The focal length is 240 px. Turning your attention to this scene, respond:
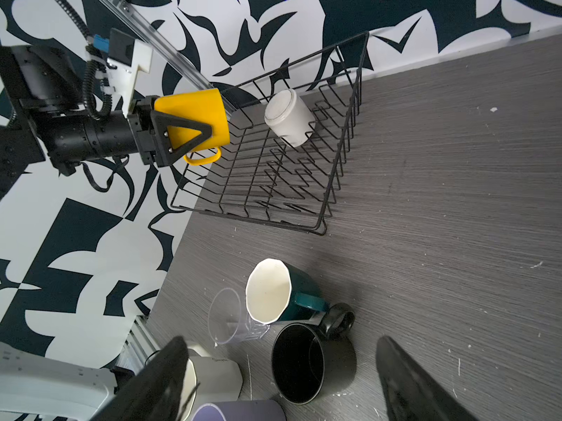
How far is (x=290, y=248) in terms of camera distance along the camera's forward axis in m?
0.477

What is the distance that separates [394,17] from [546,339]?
498 millimetres

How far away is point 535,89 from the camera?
1.051ft

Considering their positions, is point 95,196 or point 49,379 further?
point 95,196

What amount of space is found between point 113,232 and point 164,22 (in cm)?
55.4

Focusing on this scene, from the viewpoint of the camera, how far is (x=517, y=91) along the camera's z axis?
0.333m

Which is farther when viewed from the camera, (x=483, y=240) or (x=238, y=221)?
(x=238, y=221)

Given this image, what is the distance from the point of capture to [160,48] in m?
0.695

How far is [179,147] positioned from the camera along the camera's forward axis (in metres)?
0.333

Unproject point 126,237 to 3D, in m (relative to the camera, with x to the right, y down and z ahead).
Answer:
(-0.439, 0.072, 0.680)

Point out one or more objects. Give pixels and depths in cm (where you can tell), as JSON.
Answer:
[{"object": "black wire dish rack", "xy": [329, 182]}, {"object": "yellow mug", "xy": [194, 108], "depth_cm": 34.0}, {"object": "black mug", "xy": [302, 364], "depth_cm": 34.7}]

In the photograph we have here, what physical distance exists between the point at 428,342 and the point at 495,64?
15.93 inches

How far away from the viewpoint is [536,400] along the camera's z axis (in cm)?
22.5

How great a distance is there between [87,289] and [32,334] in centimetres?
13.0

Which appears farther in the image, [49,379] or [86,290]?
[86,290]

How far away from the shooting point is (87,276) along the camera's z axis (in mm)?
628

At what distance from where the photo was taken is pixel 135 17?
642 mm

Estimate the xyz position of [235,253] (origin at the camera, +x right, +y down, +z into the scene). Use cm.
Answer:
(-10.9, 9.7, 57.4)
